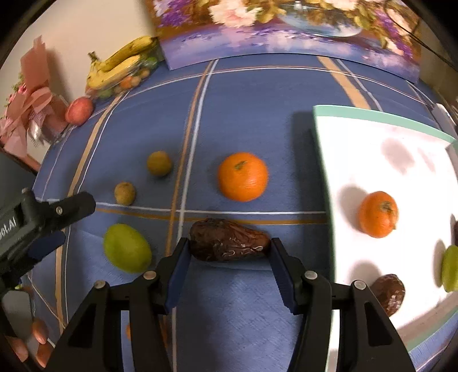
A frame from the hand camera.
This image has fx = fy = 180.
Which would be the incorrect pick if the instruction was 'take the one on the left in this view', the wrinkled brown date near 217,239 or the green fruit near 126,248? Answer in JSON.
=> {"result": "the wrinkled brown date"}
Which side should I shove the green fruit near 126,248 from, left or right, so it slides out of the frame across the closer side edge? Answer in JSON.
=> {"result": "right"}
